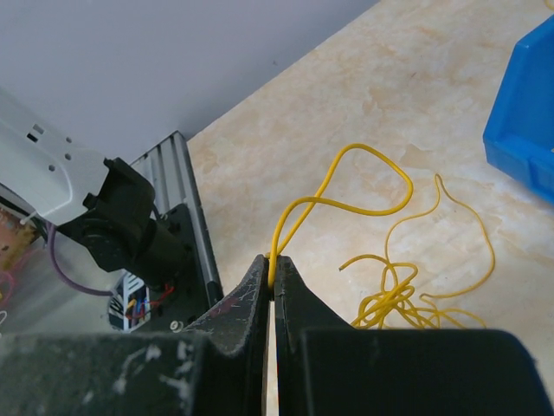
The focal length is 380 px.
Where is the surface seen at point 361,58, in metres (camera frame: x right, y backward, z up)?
(0.119, -0.524, 0.210)

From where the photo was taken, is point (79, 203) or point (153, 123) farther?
point (153, 123)

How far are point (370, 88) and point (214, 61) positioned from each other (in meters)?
0.284

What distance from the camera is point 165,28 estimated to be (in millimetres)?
575

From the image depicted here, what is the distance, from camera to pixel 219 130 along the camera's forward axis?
61.4cm

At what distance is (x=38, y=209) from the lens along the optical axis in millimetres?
328

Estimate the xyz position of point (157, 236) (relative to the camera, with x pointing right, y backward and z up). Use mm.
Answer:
(-129, -410, -31)

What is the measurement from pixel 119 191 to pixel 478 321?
32.7 cm

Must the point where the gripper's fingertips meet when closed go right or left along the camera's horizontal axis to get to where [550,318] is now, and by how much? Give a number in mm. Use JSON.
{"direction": "right", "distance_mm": 180}

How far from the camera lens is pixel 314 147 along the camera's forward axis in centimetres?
46.4

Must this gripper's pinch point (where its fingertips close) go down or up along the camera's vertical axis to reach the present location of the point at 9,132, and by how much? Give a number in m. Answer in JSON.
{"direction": "up", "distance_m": 0.079}

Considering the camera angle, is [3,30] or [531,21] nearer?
[531,21]

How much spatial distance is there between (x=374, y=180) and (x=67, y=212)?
29.0 centimetres

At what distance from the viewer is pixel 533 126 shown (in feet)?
0.904

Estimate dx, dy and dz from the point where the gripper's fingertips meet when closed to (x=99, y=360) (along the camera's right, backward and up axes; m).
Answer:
(-0.015, 0.117, 0.009)

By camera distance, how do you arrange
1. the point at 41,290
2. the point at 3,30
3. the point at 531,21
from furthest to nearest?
the point at 41,290 → the point at 3,30 → the point at 531,21

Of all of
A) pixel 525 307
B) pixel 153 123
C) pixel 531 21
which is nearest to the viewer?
pixel 525 307

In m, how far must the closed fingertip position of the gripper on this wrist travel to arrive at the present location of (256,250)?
0.267

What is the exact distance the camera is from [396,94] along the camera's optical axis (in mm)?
443

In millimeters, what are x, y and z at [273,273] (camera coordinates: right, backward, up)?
(-1, -120, -21)

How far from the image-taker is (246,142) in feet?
1.805

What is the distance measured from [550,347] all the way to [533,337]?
0.010m

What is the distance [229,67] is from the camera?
0.637 meters

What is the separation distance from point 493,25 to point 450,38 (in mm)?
47

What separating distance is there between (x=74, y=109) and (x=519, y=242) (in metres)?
0.639

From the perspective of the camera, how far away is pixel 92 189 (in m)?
0.338

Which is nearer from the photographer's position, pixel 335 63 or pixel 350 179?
pixel 350 179
